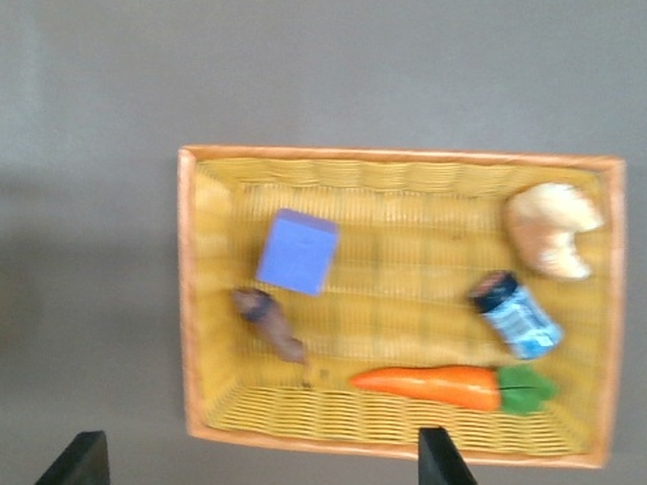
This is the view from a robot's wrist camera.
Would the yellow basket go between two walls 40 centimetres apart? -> Yes.
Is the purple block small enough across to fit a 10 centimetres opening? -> Yes.
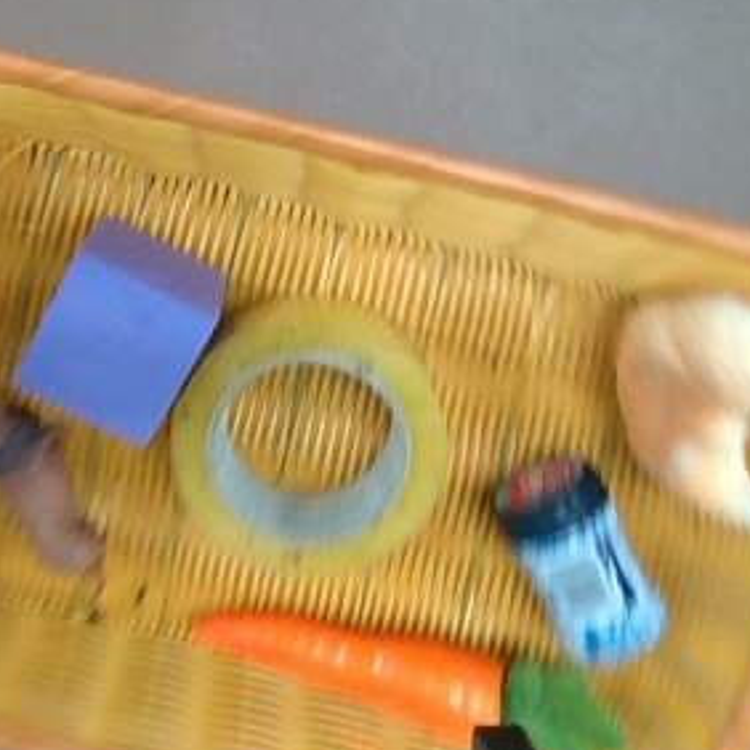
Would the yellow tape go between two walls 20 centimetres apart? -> Yes.
